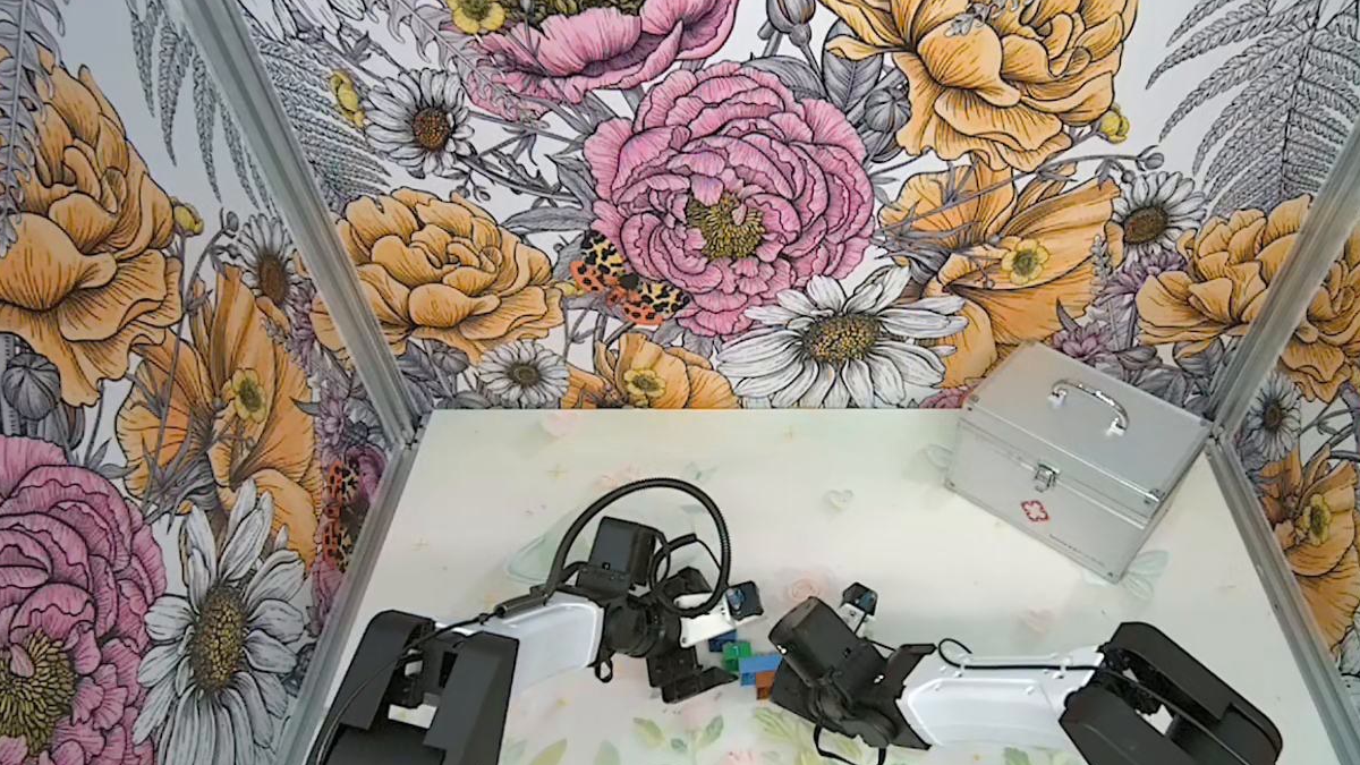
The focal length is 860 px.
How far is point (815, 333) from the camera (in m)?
1.167
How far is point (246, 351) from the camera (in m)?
0.910
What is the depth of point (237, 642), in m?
0.897
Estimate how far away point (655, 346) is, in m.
1.185
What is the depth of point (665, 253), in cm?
106.8
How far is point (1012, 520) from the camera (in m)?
1.112
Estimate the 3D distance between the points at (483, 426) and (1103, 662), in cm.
96.6
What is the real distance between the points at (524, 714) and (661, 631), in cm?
21.8
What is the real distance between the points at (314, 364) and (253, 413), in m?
0.144
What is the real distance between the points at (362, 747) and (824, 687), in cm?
41.7
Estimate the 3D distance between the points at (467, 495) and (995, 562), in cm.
69.8
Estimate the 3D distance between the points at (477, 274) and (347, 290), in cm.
15.9
